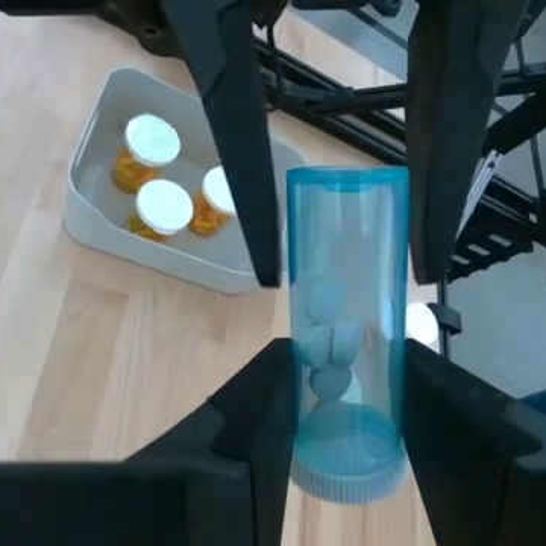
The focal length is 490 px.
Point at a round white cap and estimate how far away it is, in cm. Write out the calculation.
Pixel: (166, 210)
Edges: (142, 189), (186, 223)
Apparent size = sqrt((186 - 142)^2 + (223 - 189)^2) = 56 px
True size ≈ 4.3 cm
Distance from the camera = focal length * true size / apparent size = 490 * 4.3 / 56 = 37.6 cm
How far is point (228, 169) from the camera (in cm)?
9.5
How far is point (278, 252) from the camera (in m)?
0.099
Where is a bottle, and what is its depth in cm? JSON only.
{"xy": [149, 152], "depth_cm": 39.8}
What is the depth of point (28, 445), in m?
0.344
